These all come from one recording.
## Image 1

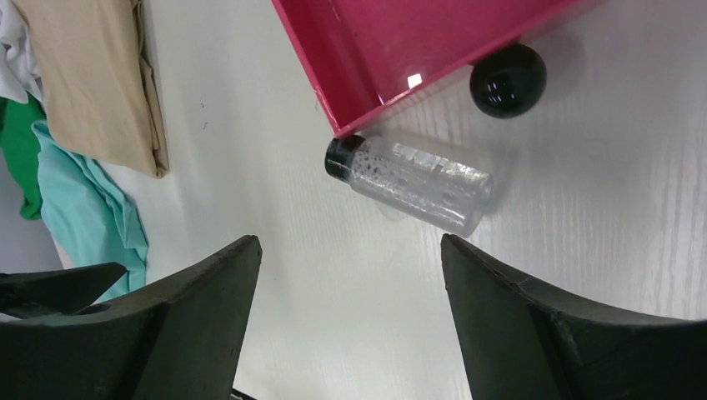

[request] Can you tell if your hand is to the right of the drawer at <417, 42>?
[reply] Nope
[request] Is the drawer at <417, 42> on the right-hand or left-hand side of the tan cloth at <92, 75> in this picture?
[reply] Right
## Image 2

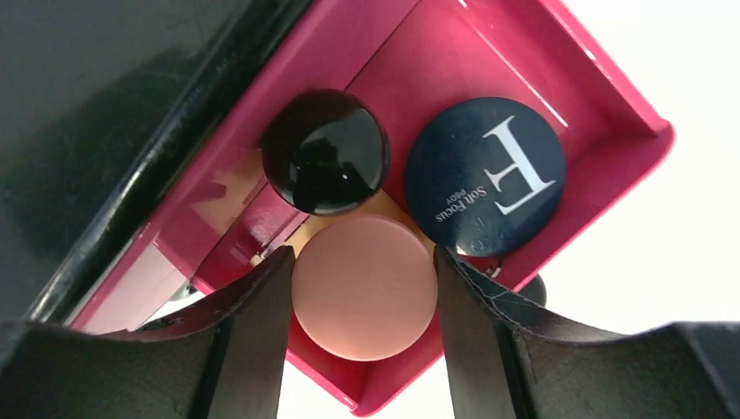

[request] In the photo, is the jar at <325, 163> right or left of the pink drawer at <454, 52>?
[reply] Left
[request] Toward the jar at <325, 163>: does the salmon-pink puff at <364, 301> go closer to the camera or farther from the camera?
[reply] Closer
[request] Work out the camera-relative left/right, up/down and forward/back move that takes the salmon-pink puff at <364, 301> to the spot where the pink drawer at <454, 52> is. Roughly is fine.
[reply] Right: 4 centimetres, up: 10 centimetres and forward: 3 centimetres
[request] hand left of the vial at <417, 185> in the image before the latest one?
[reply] Yep
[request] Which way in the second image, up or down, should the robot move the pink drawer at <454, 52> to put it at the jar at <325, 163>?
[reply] Down
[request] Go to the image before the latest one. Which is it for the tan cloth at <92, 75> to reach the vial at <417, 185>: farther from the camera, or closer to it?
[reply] Closer
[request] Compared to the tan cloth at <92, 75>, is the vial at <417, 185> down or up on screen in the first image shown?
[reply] Down
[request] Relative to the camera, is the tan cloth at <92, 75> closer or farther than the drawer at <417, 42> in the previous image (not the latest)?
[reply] Farther
